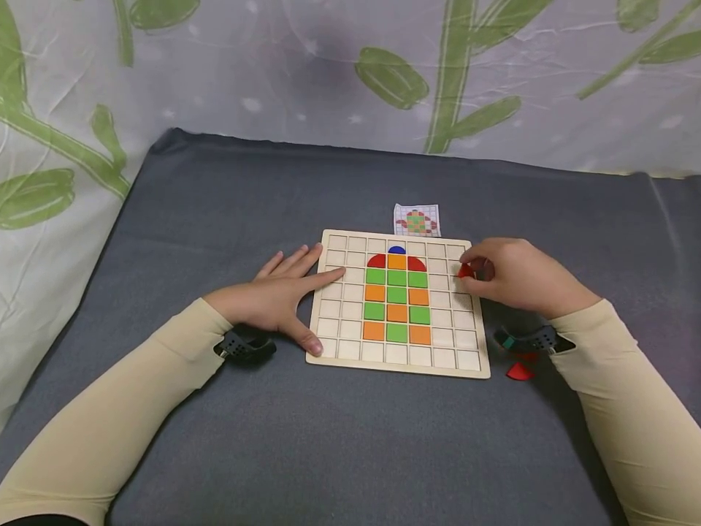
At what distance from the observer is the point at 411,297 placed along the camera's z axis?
19.12 inches

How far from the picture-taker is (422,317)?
46.9 cm

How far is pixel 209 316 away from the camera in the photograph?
36.7cm

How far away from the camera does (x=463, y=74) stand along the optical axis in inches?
18.73

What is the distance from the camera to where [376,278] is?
49.7cm

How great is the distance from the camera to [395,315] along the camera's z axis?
466 mm

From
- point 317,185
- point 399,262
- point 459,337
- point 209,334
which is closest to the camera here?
point 209,334

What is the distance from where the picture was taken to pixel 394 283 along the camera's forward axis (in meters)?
0.496

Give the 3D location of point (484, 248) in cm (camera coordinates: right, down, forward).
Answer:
(16.3, -2.0, 44.2)

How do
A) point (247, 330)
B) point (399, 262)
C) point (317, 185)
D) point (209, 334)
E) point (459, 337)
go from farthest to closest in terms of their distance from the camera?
1. point (317, 185)
2. point (399, 262)
3. point (459, 337)
4. point (247, 330)
5. point (209, 334)

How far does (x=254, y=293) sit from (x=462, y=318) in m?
0.272

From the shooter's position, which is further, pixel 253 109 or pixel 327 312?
pixel 253 109

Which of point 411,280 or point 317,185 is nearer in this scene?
point 411,280

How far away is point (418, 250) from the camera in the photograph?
20.92 inches

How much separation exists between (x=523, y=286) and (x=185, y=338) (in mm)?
362

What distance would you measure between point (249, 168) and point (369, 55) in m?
0.273

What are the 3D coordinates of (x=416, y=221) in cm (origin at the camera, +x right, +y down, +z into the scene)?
(10.4, -7.2, 56.7)

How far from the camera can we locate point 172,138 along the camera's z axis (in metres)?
0.612

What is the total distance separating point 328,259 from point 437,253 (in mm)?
161

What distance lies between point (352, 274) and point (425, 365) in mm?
161

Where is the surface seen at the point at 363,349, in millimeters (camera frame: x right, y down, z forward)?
(16, 119, 441)

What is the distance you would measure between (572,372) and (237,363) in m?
0.367

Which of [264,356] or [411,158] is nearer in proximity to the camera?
[264,356]
